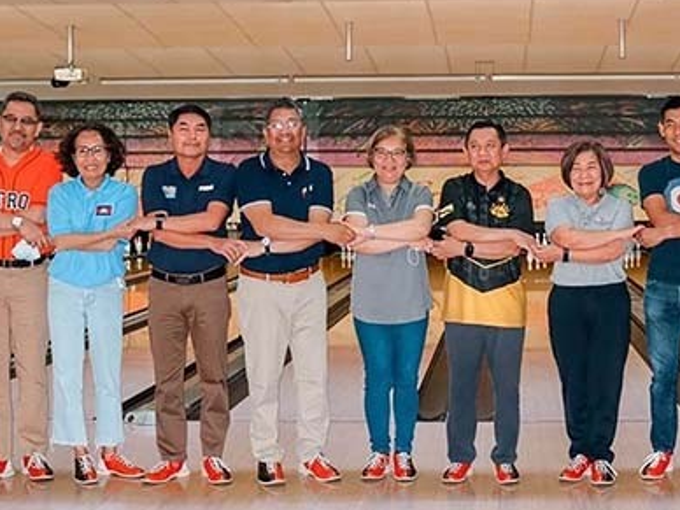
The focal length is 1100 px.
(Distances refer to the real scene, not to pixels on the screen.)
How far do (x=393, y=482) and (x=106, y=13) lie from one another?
6184 millimetres

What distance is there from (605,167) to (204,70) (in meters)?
8.87

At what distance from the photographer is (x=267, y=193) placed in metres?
3.76

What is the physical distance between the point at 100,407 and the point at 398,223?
4.00ft

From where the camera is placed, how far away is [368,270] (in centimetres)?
378

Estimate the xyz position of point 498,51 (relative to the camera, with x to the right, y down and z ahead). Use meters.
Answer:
(1.54, -1.98, 10.62)

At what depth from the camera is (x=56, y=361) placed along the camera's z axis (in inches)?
153

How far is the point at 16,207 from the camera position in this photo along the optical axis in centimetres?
390

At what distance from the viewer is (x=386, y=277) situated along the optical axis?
148 inches

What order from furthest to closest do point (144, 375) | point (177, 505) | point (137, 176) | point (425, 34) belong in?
point (137, 176) → point (425, 34) → point (144, 375) → point (177, 505)

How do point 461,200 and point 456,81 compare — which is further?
point 456,81

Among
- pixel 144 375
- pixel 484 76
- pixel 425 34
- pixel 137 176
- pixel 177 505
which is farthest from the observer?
pixel 137 176

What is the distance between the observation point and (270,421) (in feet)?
12.4

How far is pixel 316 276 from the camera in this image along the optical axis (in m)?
3.87

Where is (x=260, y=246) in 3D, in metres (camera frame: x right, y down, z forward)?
(-0.27, -0.03, 3.73)

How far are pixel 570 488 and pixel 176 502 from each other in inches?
51.2

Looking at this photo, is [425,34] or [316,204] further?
[425,34]

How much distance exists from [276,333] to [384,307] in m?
0.38

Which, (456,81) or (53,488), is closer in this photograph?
(53,488)

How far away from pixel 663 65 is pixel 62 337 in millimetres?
9168

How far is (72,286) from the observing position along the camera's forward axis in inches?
151

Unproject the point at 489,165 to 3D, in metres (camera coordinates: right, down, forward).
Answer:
(0.51, -0.30, 3.70)

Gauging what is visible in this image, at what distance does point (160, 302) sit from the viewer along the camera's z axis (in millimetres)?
3812
